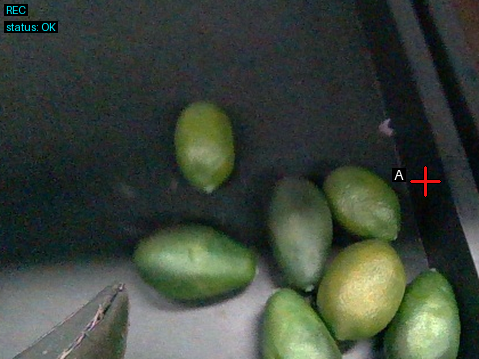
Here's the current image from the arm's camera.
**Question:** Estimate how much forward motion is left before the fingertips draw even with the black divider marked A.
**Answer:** about 29.0 cm

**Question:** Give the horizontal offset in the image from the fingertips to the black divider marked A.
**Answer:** right 12.6 cm

